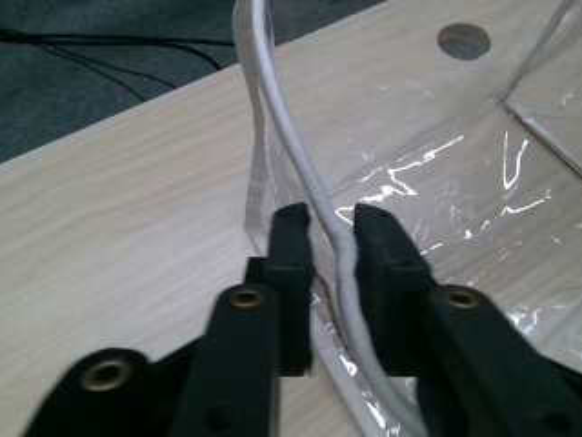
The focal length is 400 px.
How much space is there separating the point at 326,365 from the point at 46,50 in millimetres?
1492

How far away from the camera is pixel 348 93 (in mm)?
350

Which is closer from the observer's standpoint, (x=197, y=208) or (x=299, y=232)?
(x=299, y=232)

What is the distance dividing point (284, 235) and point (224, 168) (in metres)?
0.241

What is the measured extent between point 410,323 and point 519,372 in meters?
0.028

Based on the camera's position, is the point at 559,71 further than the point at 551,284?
Yes

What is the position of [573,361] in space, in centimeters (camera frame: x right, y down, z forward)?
(18.1, 9.1, 24.8)

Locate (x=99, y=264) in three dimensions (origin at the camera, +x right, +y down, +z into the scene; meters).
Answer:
(-0.142, 0.034, 0.293)

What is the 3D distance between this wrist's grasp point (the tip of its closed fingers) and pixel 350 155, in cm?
22.0

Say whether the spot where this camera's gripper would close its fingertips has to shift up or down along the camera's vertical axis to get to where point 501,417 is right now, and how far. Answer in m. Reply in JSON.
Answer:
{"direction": "down", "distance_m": 0.016}

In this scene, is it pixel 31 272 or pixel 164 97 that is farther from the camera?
pixel 164 97

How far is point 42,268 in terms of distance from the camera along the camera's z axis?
0.964 feet

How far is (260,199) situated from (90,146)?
160mm

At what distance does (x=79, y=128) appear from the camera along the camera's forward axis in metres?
1.163

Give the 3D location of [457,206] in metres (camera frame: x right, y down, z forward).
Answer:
(0.126, -0.009, 0.297)

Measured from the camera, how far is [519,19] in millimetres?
378

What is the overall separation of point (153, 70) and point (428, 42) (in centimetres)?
108.4

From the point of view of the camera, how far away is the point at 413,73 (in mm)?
356

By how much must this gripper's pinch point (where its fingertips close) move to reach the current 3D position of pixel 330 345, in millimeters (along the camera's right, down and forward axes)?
(14, 75, 145)

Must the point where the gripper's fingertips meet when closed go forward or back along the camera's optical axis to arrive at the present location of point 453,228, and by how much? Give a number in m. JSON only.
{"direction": "forward", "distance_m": 0.176}

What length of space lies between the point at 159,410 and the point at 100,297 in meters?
0.250

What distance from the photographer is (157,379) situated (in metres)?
0.063

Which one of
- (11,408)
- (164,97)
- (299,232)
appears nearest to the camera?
(299,232)

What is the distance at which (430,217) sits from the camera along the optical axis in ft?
0.966

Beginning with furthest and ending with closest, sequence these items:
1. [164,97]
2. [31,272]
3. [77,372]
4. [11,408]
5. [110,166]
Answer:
[164,97] → [110,166] → [31,272] → [11,408] → [77,372]

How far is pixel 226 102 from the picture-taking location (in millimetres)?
353

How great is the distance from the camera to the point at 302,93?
1.158 feet
